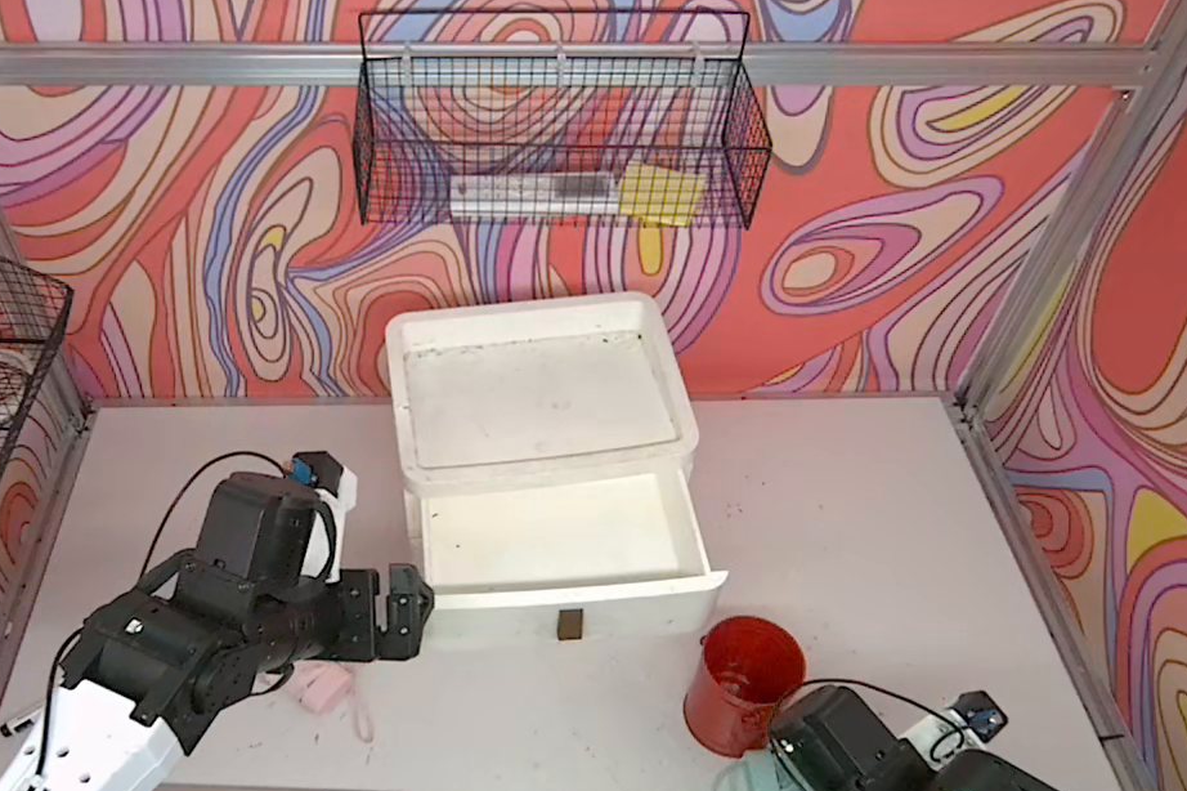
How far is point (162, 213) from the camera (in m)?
1.058
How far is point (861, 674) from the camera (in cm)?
97.6
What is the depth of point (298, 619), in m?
0.609
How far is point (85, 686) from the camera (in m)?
0.485
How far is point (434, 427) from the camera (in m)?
0.888
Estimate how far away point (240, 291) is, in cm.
114.4
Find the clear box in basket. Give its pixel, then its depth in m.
(543, 193), 0.828 m
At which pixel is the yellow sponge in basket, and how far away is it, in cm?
(648, 190), 92.6 cm
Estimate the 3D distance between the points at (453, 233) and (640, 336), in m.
0.275
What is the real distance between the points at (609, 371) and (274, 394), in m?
0.519
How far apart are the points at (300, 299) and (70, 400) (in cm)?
34.5
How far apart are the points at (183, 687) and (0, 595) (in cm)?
72.1
